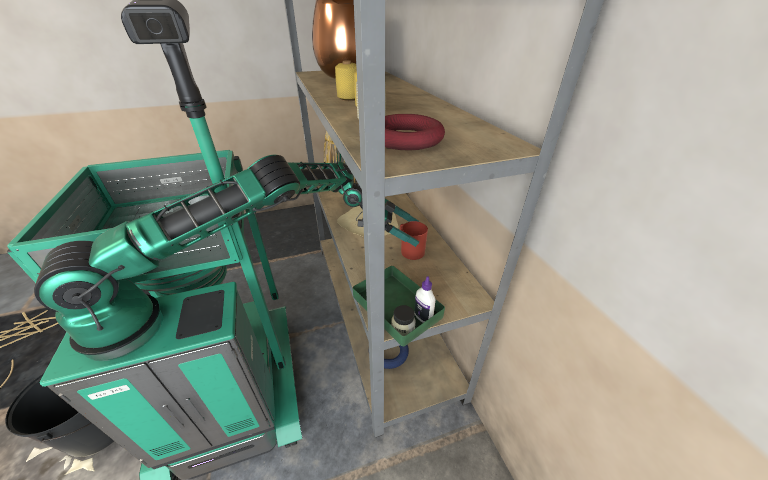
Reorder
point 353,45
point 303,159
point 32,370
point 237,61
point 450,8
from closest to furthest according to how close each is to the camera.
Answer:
1. point 450,8
2. point 353,45
3. point 32,370
4. point 237,61
5. point 303,159

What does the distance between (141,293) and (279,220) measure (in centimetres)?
187.7

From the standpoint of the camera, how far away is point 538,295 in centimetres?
88.0

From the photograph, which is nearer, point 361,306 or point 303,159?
point 361,306

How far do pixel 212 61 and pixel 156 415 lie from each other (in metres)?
2.053

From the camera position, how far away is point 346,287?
187.1 cm

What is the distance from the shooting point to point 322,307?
1.878 m

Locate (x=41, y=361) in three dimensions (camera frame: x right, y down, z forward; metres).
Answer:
(-1.716, 0.609, 1.592)

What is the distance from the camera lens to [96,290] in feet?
2.155

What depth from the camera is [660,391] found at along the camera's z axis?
60.8 centimetres

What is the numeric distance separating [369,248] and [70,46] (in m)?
2.322

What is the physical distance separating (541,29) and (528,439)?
3.916ft

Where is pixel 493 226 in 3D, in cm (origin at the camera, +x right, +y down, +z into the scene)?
(35.1, -4.3, 101.7)

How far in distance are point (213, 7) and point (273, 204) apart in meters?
1.836

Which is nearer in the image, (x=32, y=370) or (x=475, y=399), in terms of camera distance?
(x=475, y=399)

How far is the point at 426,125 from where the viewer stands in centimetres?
81.3

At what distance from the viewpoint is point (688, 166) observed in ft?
1.636

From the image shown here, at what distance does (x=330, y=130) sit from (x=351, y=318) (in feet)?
3.482

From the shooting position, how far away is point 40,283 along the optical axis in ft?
2.011

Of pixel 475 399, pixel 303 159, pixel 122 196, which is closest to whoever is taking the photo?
pixel 122 196

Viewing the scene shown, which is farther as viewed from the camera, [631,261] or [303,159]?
[303,159]

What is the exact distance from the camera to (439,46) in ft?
3.665

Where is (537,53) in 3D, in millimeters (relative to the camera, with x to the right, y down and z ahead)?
(352, -428, 729)
